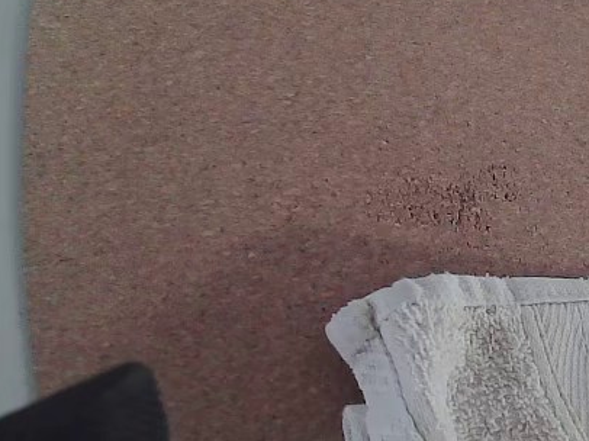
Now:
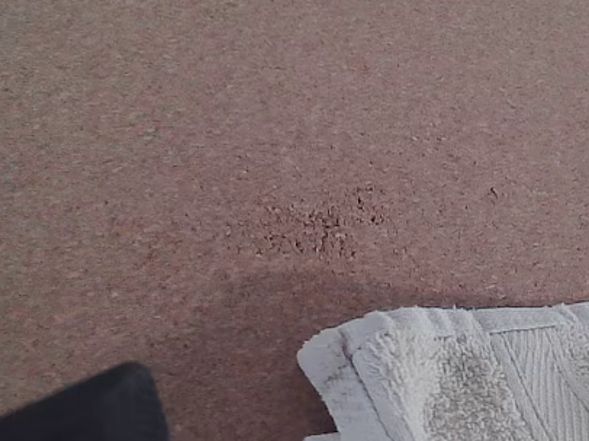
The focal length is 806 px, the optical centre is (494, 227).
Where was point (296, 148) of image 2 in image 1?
[434, 123]
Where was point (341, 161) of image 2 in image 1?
[477, 138]
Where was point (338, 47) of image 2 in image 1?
[472, 27]
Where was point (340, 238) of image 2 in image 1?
[475, 212]
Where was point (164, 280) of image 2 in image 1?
[303, 244]
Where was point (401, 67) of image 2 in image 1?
[531, 52]
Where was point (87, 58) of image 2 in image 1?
[223, 19]
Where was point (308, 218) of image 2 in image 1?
[445, 191]
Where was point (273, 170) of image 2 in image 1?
[412, 142]
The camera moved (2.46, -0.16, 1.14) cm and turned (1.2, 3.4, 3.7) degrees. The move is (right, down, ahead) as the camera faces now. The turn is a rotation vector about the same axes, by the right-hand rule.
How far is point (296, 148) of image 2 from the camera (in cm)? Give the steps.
Same point in image 1: (434, 123)
Lens distortion: too large to triangulate
Depth ≈ 23.7 cm
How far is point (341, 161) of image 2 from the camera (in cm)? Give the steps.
Same point in image 1: (477, 138)
Lens distortion: small
With the camera's turn undone = (477, 138) rotated by (-1.2, -3.4, -3.7) degrees = (424, 158)
Disparity in x = 424 - 341 = 83 px
Pixels from centre = 424 - 494 = -70 px
Depth = (focal length * move right - pixels from centre * move ahead) / disparity = (806 * 2.46 - (-70) * 1.14) / 83 = (1982.76 - (-79.8)) / 83 = 2062.56 / 83 = 24.9 cm
